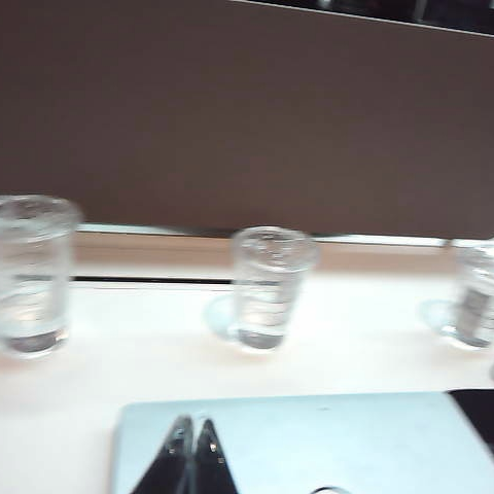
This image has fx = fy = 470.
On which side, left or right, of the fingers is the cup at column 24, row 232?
left
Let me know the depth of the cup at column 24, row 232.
420 mm
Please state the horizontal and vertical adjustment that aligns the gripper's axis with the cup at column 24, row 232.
left: 189 mm / down: 111 mm
